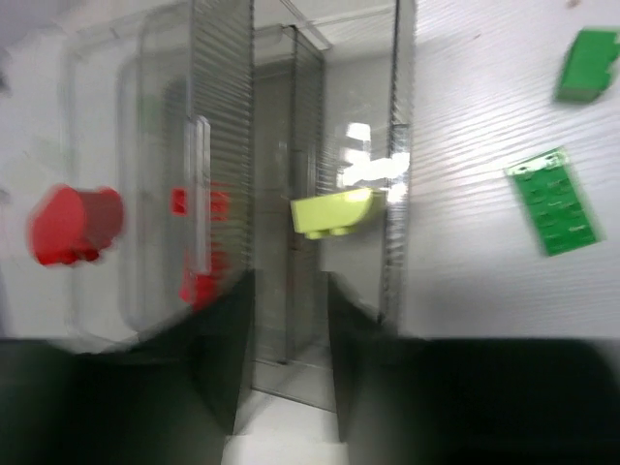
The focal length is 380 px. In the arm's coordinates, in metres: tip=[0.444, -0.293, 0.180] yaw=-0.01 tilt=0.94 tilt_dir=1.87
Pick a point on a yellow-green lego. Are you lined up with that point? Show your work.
Yellow-green lego: pixel (334, 213)
Spot straight below the gripper: (379, 255)
Offset right in the image ≈ -0.005 m
Offset up in the image ≈ 0.029 m
Image right, in the arm's axes = (cos(yaw), sin(yaw)) = (cos(-0.01), sin(-0.01)) = (1.000, -0.010)
Image up, in the arm's axes = (-sin(yaw), cos(yaw)) = (0.010, 1.000)
Move = offset right × image right + offset up × image up = -0.005 × (1.000, -0.010) + 0.029 × (0.010, 1.000) = (-0.005, 0.029) m
Goal = tip + move = (0.444, -0.293) + (-0.005, 0.029) = (0.439, -0.264) m
Length of the move = √((-0.005)² + 0.029²) = 0.029 m
Lined up (within 0.02 m)? 0.029 ≥ 0.02, so no
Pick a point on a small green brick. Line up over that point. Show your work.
Small green brick: pixel (541, 178)
Spot straight below the gripper: (379, 255)
Offset right in the image ≈ 0.107 m
Offset up in the image ≈ 0.053 m
Image right, in the arm's axes = (cos(yaw), sin(yaw)) = (cos(-0.01), sin(-0.01)) = (1.000, -0.010)
Image up, in the arm's axes = (-sin(yaw), cos(yaw)) = (0.010, 1.000)
Move = offset right × image right + offset up × image up = 0.107 × (1.000, -0.010) + 0.053 × (0.010, 1.000) = (0.108, 0.052) m
Goal = tip + move = (0.444, -0.293) + (0.108, 0.052) = (0.552, -0.241) m
Length of the move = √(0.108² + 0.052²) = 0.120 m
Lined up before the move (within 0.02 m)? 0.120 ≥ 0.02, so no
